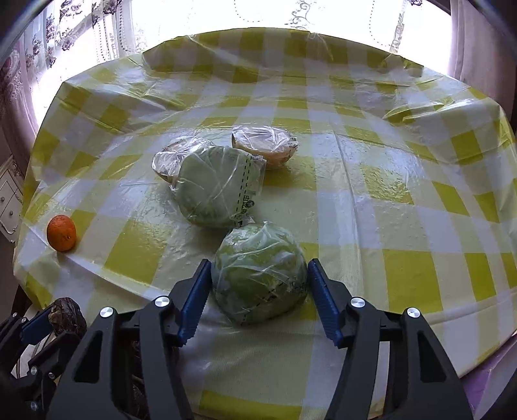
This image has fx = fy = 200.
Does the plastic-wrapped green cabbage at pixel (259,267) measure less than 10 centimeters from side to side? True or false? true
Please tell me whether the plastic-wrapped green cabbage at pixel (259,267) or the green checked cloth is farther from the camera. green checked cloth
